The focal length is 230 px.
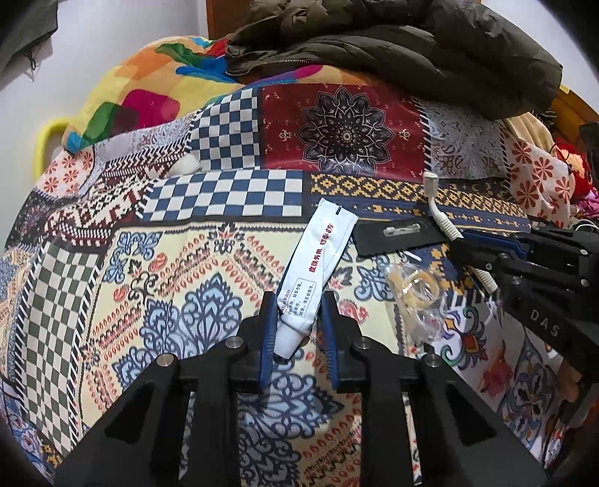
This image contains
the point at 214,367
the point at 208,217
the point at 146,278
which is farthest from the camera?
the point at 208,217

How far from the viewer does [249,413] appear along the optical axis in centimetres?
8.7

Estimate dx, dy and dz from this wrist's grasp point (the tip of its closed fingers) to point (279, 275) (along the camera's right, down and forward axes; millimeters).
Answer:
(-11, -15, 0)

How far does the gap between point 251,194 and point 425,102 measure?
238 mm

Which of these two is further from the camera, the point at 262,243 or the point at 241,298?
the point at 262,243

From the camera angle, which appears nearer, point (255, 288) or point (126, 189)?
point (255, 288)

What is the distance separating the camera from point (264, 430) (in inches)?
3.24

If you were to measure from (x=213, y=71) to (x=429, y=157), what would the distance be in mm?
408

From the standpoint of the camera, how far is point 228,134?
24.2 centimetres

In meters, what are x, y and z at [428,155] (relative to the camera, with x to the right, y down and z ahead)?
(0.155, -0.103, 0.232)

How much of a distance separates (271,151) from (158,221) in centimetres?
15.2

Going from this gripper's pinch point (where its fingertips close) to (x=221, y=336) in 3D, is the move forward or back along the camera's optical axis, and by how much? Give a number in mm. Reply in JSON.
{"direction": "back", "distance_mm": 20}

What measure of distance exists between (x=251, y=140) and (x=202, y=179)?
95mm

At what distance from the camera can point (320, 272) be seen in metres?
0.12

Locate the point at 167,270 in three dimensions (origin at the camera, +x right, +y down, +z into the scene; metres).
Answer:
(-0.088, 0.019, 0.133)

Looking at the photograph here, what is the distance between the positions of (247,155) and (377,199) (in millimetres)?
164

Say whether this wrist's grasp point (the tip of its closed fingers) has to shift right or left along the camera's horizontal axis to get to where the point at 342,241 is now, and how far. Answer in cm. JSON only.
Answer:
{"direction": "right", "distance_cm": 2.6}

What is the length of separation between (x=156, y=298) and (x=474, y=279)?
0.708 ft

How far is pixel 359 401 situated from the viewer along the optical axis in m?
0.09

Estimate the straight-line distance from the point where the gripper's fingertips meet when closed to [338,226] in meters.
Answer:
0.05

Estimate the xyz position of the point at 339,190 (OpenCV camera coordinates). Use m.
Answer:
(0.030, -0.039, 0.171)

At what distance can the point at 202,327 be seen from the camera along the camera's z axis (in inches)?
4.42

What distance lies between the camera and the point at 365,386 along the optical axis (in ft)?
0.20

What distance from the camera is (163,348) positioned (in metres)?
0.10

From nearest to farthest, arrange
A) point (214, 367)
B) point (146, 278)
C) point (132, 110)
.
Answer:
1. point (214, 367)
2. point (146, 278)
3. point (132, 110)

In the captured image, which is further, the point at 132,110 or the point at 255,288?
the point at 132,110

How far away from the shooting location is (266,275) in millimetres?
131
